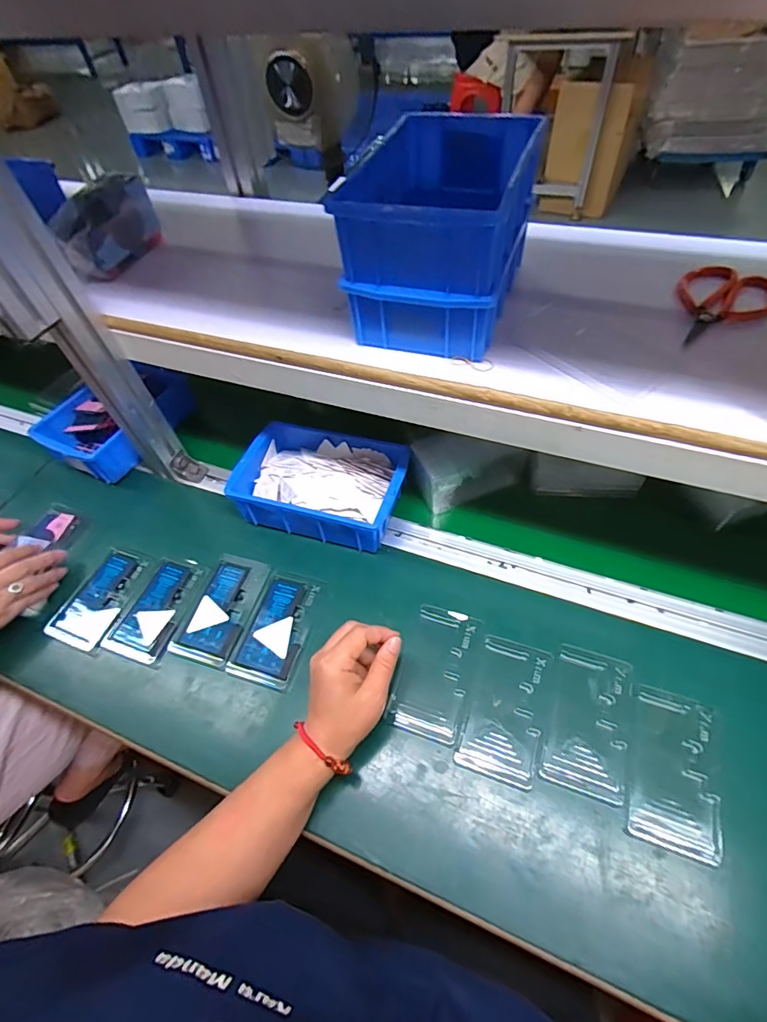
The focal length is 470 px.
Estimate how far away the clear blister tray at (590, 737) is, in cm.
44.3
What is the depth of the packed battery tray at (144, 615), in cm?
54.8
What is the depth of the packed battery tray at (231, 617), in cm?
54.0
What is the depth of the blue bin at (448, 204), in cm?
40.1
